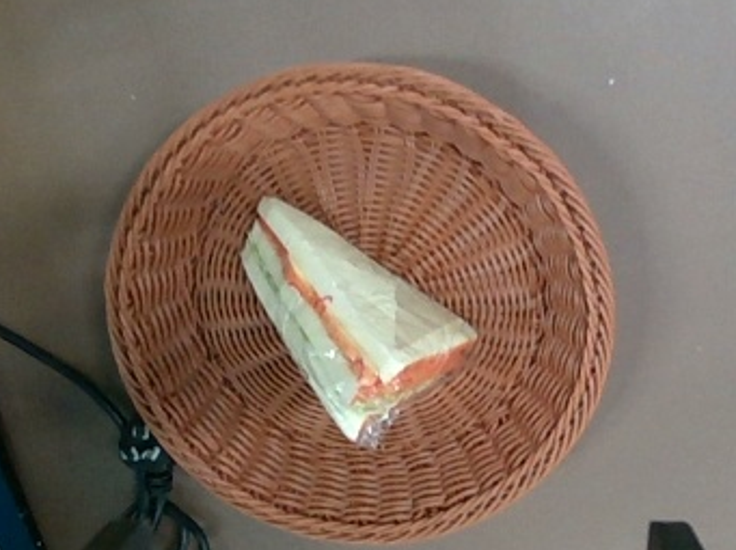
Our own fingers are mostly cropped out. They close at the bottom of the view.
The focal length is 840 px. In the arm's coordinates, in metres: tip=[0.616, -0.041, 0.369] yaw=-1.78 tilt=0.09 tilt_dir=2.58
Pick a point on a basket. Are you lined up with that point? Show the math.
Basket: at (432, 180)
Spot straight below the gripper: (464, 207)
Offset right in the picture ~ -0.019 m
Offset up in the picture ~ 0.017 m
Picture right, in the arm's axes = (cos(yaw), sin(yaw)) = (cos(-1.78), sin(-1.78)) = (-0.208, -0.978)
Picture up, in the arm's axes = (-sin(yaw), cos(yaw)) = (0.978, -0.208)
Move = offset right * picture right + offset up * picture up = -0.019 * (-0.208, -0.978) + 0.017 * (0.978, -0.208) = (0.021, 0.015) m
Target = tip + move = (0.616, -0.041) + (0.021, 0.015) = (0.637, -0.026) m
Distance to move = sqrt(0.021**2 + 0.015**2) = 0.026 m
Lined up (within 0.02 m)? 0.026 >= 0.02, so no
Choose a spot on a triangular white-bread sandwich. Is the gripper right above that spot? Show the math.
Triangular white-bread sandwich: at (370, 341)
Spot straight below the gripper: (464, 207)
Offset right in the picture ~ -0.045 m
Offset up in the picture ~ -0.048 m
Picture right, in the arm's axes = (cos(yaw), sin(yaw)) = (cos(-1.78), sin(-1.78)) = (-0.208, -0.978)
Picture up, in the arm's axes = (-sin(yaw), cos(yaw)) = (0.978, -0.208)
Move = offset right * picture right + offset up * picture up = -0.045 * (-0.208, -0.978) + (-0.048) * (0.978, -0.208) = (-0.038, 0.054) m
Target = tip + move = (0.616, -0.041) + (-0.038, 0.054) = (0.578, 0.013) m
Distance to move = sqrt((-0.038)**2 + 0.054**2) = 0.066 m
Lined up (within 0.02 m)? 0.066 >= 0.02, so no
